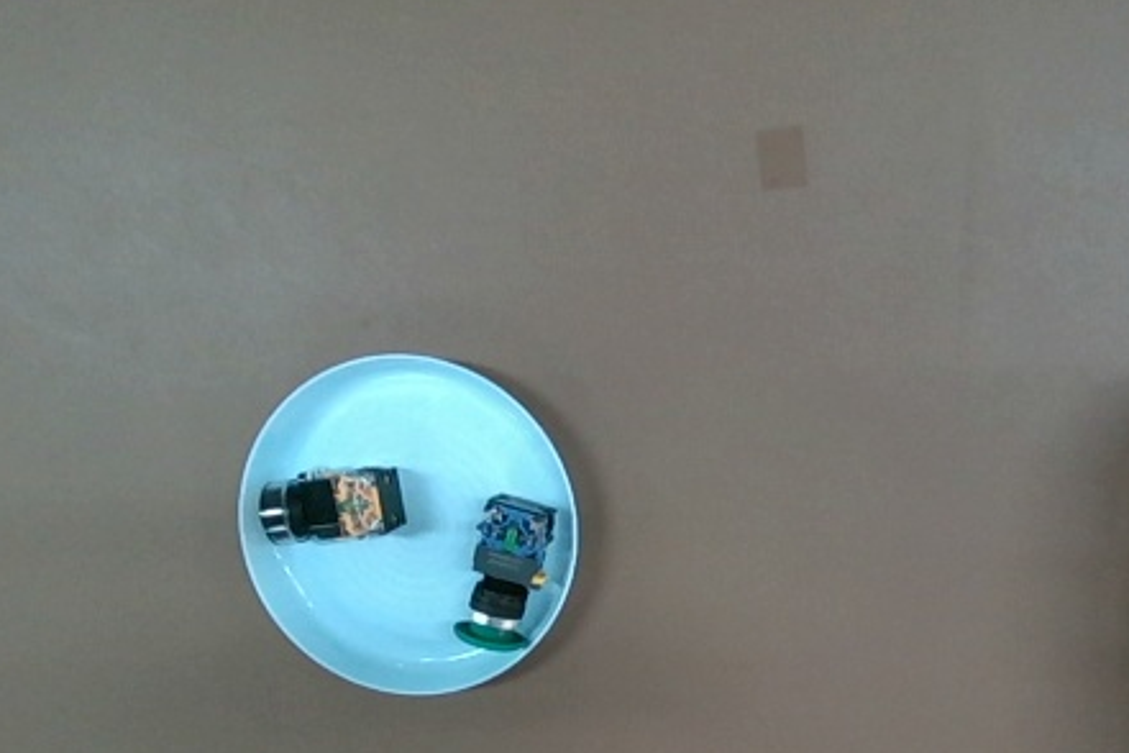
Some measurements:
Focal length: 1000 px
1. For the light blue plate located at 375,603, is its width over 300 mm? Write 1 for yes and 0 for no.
0
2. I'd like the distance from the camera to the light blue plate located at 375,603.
553 mm
